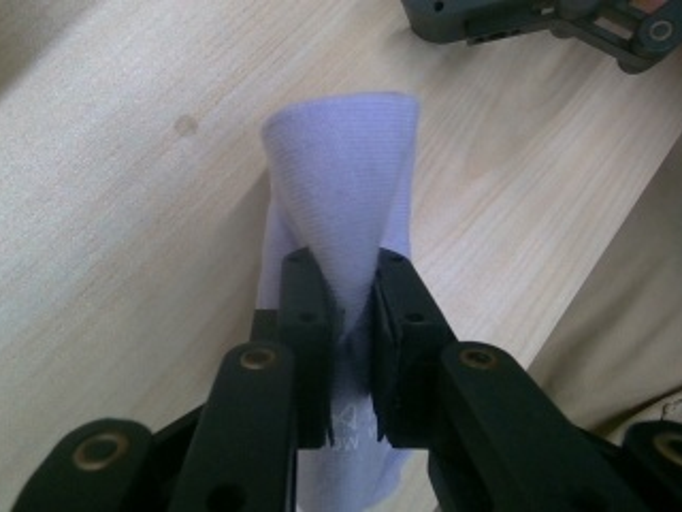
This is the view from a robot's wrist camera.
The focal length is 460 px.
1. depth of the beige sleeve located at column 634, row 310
Approx. 0.302 metres.
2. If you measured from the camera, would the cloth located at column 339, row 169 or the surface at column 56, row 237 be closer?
The cloth located at column 339, row 169.
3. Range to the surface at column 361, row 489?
Approx. 0.093 metres.
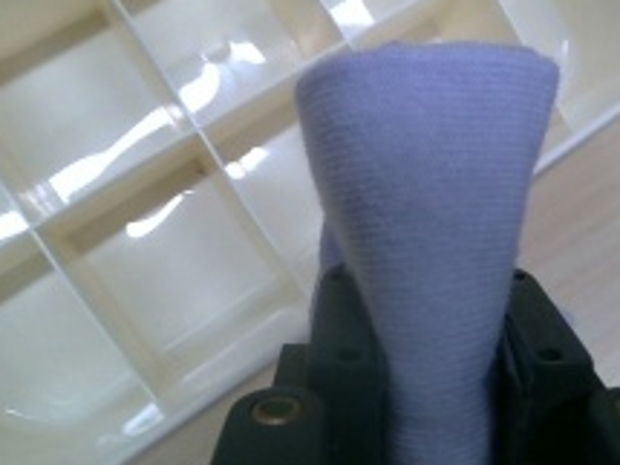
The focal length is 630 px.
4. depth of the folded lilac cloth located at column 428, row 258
Approx. 0.076 metres.
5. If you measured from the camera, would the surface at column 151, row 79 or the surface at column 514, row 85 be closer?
The surface at column 514, row 85.
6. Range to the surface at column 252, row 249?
Approx. 0.246 metres.
